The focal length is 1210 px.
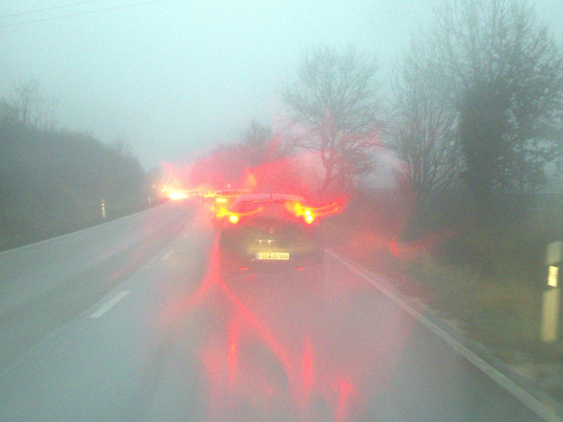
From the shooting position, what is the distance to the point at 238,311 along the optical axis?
17.7 metres

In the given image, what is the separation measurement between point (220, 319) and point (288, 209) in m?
1.91

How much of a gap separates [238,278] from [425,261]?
7071 mm

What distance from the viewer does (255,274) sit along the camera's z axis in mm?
17726

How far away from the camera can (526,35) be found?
1337 inches

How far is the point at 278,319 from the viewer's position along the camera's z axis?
17710 mm

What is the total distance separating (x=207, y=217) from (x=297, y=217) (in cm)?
2864

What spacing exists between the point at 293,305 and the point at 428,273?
12.6ft

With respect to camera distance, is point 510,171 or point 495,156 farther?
point 495,156

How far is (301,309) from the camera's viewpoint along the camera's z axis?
57.9 feet

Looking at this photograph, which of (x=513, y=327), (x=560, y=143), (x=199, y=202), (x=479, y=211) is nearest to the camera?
(x=513, y=327)

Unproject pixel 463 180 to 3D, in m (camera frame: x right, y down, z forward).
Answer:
(5.76, -0.97, 38.38)

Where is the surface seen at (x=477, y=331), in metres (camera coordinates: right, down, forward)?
(2.14, 1.31, 13.29)

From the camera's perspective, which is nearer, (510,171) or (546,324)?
(546,324)

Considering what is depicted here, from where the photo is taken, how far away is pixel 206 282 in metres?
17.6

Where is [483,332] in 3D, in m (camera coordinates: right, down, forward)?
(2.26, 1.35, 13.59)

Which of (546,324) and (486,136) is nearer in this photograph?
(546,324)

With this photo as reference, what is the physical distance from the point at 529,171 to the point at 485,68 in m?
3.24

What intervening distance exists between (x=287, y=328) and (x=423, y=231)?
84.6 feet

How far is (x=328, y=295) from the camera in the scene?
1768cm

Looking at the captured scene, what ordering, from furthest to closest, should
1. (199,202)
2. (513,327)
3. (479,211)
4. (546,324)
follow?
(199,202)
(479,211)
(513,327)
(546,324)

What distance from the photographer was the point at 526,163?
3410 cm

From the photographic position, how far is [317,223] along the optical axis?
17.9m
